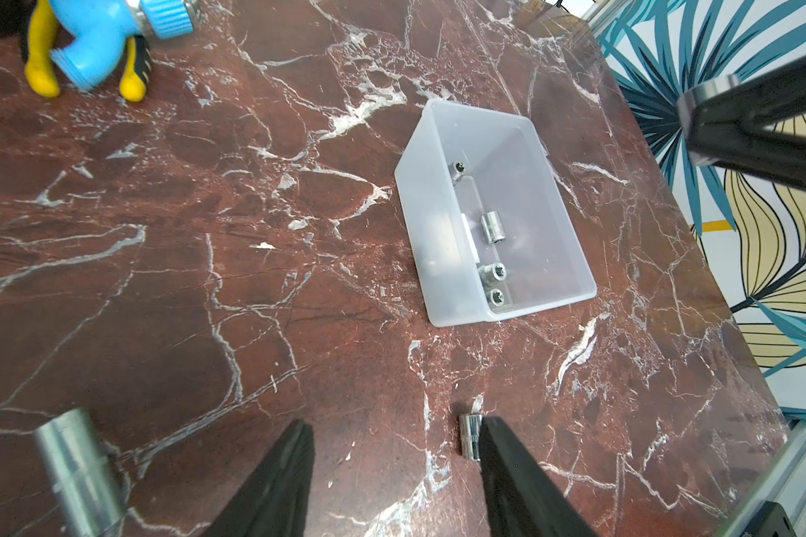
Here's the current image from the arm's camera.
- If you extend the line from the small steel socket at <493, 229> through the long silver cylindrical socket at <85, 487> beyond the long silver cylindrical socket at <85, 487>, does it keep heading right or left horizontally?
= left
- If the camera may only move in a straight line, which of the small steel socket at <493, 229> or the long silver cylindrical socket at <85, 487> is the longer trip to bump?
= the small steel socket
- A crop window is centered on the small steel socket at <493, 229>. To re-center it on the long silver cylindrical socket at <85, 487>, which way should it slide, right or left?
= left
